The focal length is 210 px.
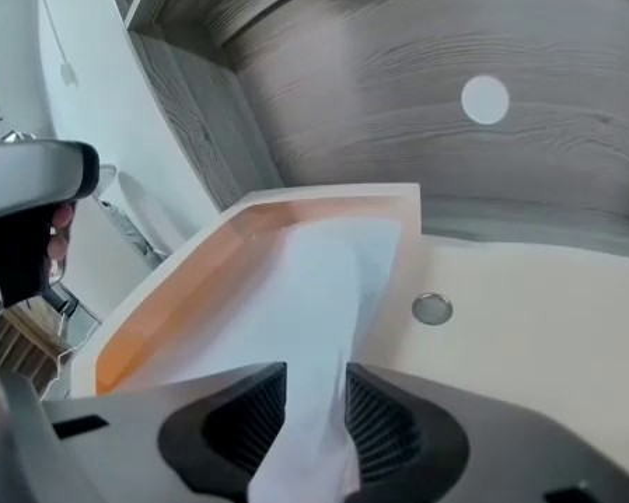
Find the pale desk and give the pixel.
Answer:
(575, 328)

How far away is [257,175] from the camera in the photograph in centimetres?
32.2

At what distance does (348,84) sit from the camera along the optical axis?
0.692 feet

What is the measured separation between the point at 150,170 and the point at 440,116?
0.89m

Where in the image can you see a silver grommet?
[432, 307]

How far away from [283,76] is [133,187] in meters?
1.08

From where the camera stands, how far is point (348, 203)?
7.97 inches

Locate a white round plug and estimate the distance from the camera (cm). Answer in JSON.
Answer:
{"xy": [485, 100], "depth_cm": 15.1}

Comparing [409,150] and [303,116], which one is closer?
[409,150]

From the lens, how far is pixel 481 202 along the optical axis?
215 mm

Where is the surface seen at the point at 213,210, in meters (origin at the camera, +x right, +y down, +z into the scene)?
(-0.145, -0.059, 0.288)

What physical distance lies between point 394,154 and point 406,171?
0.088 feet

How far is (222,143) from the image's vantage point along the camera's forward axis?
0.873 ft

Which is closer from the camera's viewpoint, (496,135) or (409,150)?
(496,135)

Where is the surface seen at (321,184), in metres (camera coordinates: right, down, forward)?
(0.011, -0.108, 0.333)

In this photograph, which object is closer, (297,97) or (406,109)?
(406,109)

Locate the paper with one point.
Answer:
(318,286)

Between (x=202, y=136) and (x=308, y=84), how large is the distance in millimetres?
151

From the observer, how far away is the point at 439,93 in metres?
0.17

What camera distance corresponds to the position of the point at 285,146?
12.45 inches

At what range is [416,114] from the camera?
19.8cm
